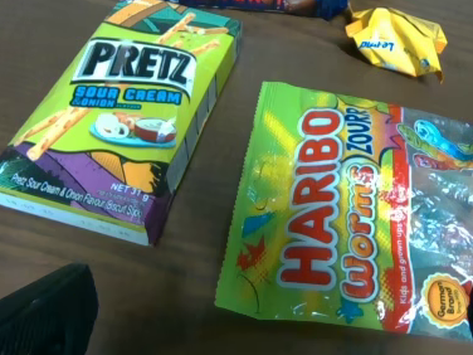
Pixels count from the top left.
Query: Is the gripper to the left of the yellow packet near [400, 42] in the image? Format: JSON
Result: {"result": true}
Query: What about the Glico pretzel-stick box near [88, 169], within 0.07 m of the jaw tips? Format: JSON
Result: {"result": false}
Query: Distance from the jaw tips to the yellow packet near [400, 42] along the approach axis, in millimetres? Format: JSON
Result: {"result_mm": 208}
